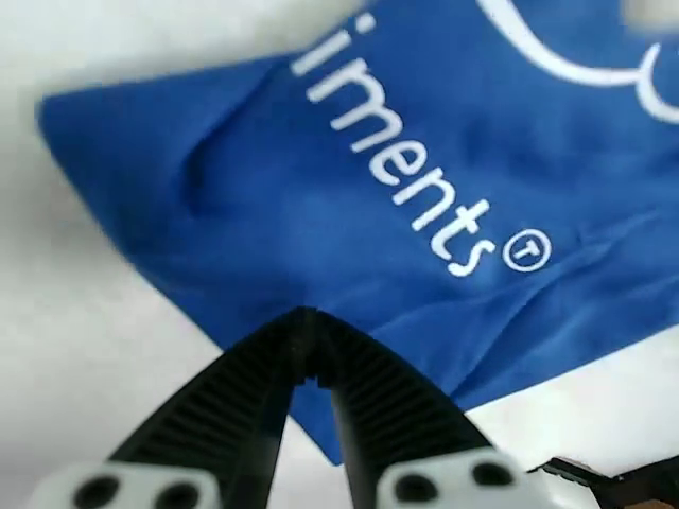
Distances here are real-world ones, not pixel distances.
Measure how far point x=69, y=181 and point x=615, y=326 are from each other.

17.5 cm.

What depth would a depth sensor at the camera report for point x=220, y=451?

8.2 cm.

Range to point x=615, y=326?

16.9 cm.

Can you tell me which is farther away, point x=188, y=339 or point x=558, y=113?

Point x=188, y=339.

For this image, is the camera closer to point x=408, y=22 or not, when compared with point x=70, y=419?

Yep.

